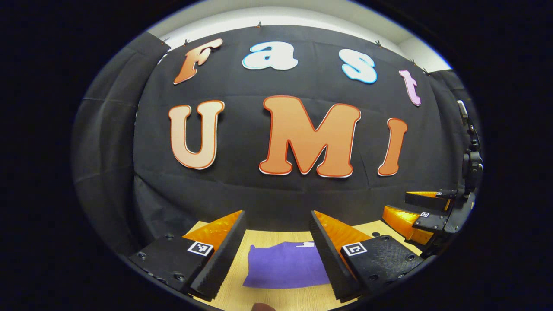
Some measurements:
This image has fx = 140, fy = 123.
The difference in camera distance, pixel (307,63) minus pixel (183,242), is twenty-eight centimetres.
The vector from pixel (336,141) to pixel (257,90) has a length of thirty centimetres.
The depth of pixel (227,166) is forty-three centimetres.
